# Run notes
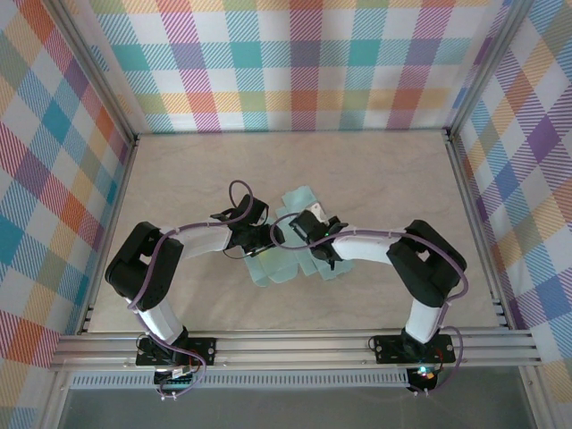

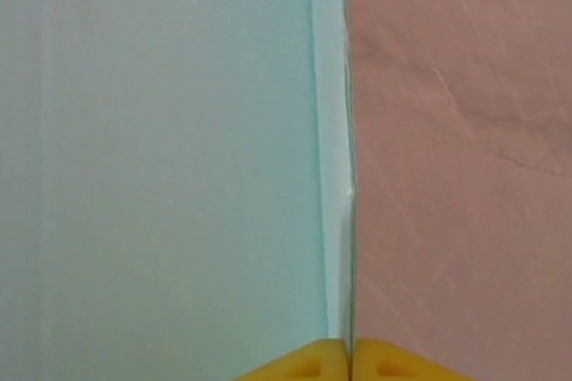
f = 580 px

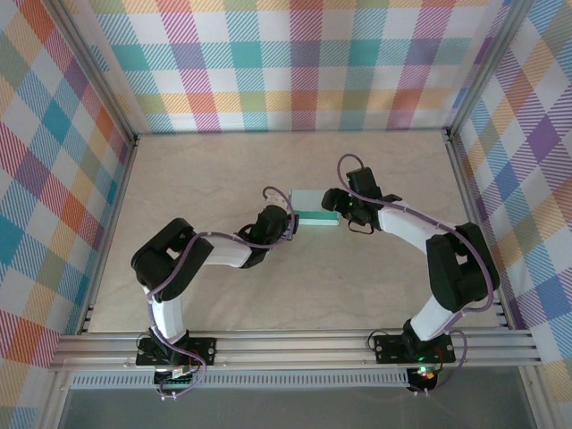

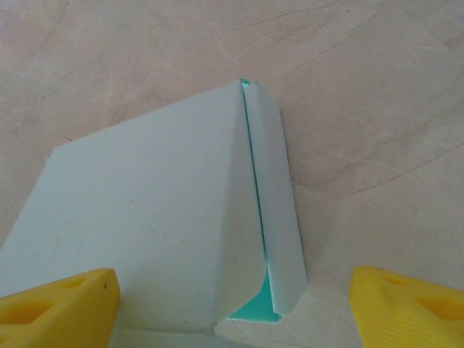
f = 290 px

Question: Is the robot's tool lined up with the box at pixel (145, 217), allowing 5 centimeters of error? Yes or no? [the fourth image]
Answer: yes

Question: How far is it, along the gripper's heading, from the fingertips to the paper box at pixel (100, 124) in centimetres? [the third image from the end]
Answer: 3.6 centimeters

